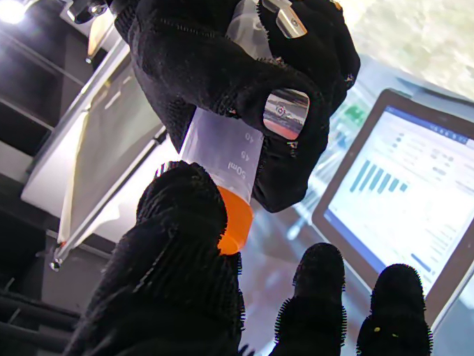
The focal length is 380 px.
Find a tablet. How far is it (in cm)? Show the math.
Pixel: (434, 172)
Edge pixels: (367, 284), (465, 120)
Span in pixels = sqrt((465 - 367)^2 + (284 - 120)^2) = 191 px
True span: about 37.6 cm
Depth = focal length * true span / span in pixels = 380 * 37.6 / 191 = 74.8 cm
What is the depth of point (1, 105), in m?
3.556
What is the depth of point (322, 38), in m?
0.202
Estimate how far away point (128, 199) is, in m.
1.435
